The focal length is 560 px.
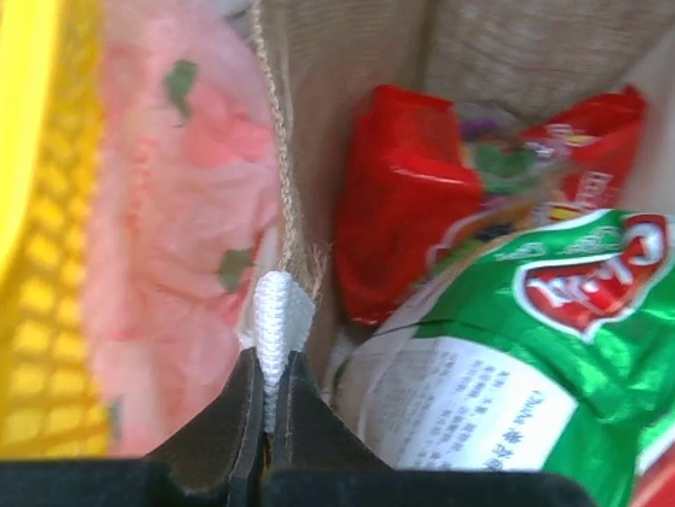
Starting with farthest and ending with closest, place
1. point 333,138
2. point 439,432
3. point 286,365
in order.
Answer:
1. point 333,138
2. point 439,432
3. point 286,365

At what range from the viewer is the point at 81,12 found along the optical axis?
0.228 metres

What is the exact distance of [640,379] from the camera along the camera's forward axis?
0.156 meters

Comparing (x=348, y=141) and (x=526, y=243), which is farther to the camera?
(x=348, y=141)

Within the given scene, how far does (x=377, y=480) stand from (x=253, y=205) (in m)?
0.261

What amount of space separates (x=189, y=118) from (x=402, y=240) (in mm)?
124

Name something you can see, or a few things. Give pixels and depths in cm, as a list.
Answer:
- white handle (279,320): 12.5 cm

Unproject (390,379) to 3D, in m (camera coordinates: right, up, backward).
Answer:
(0.017, -0.041, -0.178)

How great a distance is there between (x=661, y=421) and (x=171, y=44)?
25.9 centimetres

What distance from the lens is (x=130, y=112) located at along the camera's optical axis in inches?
10.35

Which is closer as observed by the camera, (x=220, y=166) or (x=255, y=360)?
(x=255, y=360)

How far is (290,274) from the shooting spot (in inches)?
5.58

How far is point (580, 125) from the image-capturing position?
31.3cm

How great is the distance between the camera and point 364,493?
32 millimetres

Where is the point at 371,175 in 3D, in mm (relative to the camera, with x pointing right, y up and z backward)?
(16, 38, -278)

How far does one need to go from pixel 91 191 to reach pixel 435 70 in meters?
0.211

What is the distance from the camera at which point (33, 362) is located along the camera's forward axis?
0.176 m

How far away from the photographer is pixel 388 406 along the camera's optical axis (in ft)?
0.561
